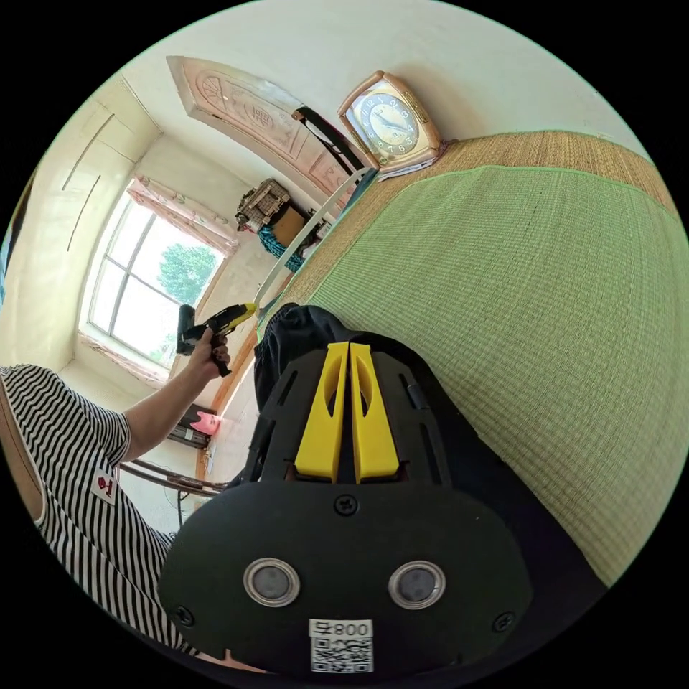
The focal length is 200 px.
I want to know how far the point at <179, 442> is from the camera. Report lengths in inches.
Close to 94.1 inches.

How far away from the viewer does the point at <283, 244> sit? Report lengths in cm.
I'd say 189.8 centimeters.

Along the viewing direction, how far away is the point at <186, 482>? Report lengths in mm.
Estimated at 652 millimeters.

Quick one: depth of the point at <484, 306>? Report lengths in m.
Somewhere near 0.188 meters.

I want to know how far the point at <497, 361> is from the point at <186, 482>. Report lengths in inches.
Looks like 47.4 inches.

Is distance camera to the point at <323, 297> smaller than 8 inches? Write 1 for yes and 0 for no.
0

